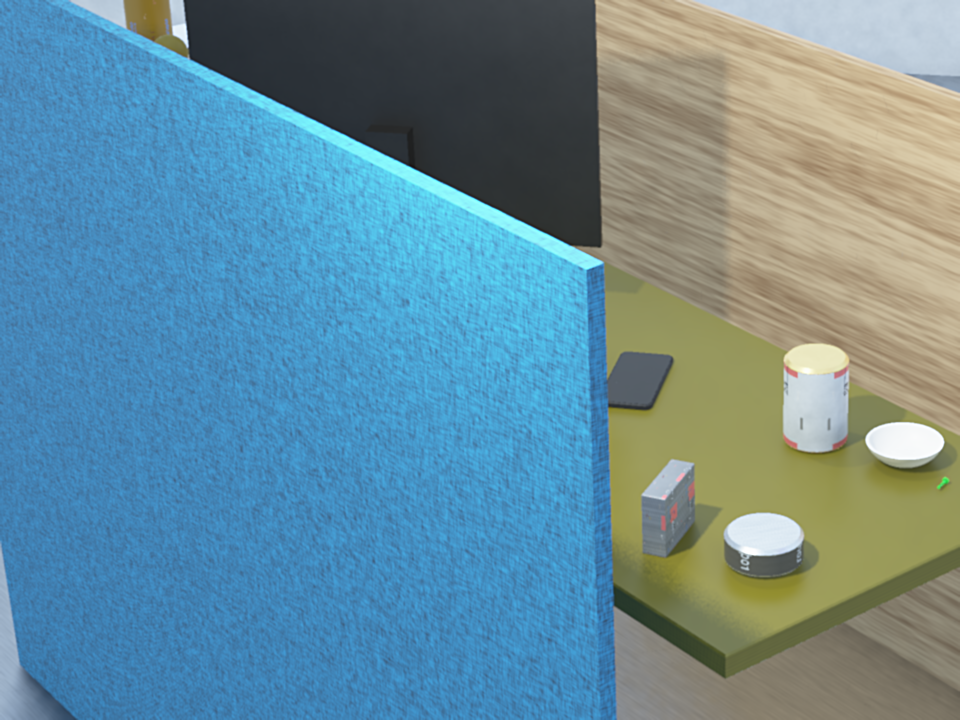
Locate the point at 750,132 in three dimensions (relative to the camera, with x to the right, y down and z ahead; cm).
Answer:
(39.6, -33.3, 357.9)

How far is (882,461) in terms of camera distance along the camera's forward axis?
2.795 metres

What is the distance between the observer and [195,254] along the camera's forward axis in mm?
2806

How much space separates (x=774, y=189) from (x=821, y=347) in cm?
77.4

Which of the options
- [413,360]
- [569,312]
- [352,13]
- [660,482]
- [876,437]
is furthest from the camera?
[352,13]

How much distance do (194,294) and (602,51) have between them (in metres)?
1.180

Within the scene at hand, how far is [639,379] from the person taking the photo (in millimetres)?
3009

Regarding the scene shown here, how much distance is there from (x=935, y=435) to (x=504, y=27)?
71.6cm

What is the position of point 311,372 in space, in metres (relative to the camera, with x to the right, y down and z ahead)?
(-0.183, 0.014, 2.656)

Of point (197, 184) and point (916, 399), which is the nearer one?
point (197, 184)

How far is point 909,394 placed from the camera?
346.3 centimetres

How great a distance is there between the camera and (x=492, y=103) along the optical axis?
3023 mm

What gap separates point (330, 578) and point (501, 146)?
2.018 feet

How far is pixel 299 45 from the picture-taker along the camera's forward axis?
305.9 centimetres

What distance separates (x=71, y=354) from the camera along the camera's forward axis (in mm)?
3206

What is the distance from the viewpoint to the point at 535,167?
119.93 inches

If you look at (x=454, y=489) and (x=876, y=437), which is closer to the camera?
(x=454, y=489)
